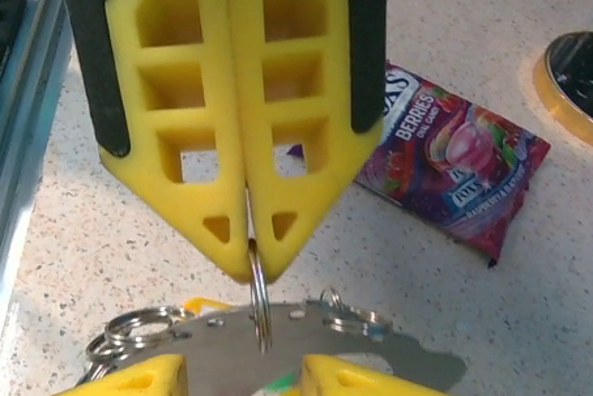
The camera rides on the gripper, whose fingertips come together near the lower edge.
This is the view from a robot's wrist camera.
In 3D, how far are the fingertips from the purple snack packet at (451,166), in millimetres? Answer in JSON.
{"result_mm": 314}

